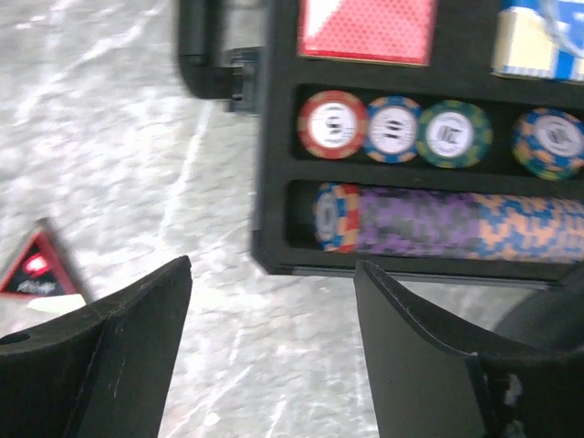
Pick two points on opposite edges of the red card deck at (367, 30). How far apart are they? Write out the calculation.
True size ≈ 6.7 cm
Edges: (299, 28), (431, 33)
Apparent size = √((431 − 299)² + (33 − 28)²) = 132 px
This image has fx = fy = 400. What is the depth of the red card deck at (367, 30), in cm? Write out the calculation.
Distance = focal length × true size / apparent size = 400 × 6.7 / 132 = 20.3 cm
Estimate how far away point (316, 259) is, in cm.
23.2
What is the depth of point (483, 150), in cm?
24.0
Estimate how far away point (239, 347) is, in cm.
29.8
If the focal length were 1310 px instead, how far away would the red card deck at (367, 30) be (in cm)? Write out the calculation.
Distance = focal length × true size / apparent size = 1310 × 6.7 / 132 = 66.5 cm
